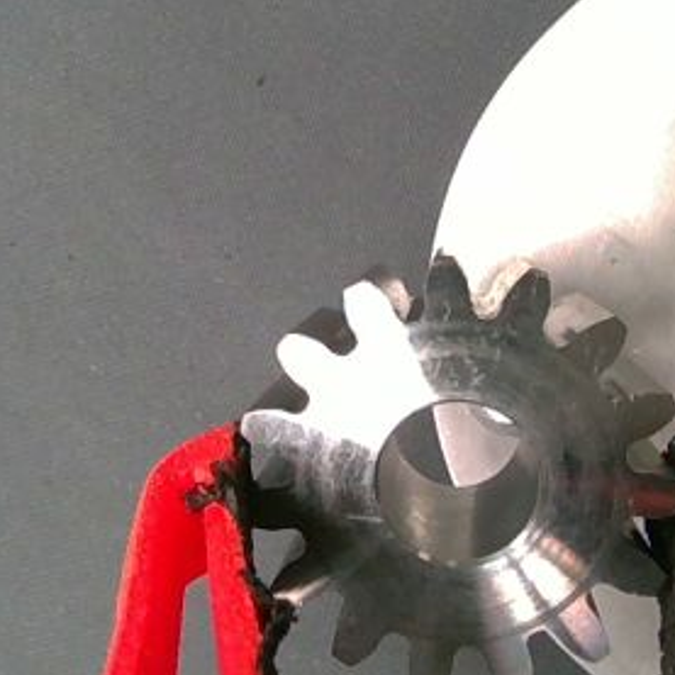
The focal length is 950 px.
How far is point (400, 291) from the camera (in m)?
0.09
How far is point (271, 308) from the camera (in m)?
0.16
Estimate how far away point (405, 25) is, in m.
0.16
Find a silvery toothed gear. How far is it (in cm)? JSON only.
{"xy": [491, 549], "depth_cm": 8.5}
